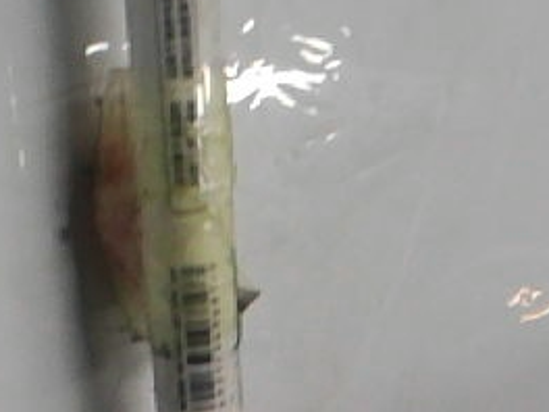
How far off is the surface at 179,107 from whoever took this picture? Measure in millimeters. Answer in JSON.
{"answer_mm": 163}
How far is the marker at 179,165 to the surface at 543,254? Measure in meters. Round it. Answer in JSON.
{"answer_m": 0.14}
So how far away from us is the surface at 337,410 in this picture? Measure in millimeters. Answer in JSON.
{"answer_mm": 233}
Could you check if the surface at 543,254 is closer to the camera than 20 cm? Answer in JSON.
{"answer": false}
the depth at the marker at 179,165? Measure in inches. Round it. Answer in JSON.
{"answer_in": 6}
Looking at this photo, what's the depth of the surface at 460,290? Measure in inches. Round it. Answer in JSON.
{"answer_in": 10}
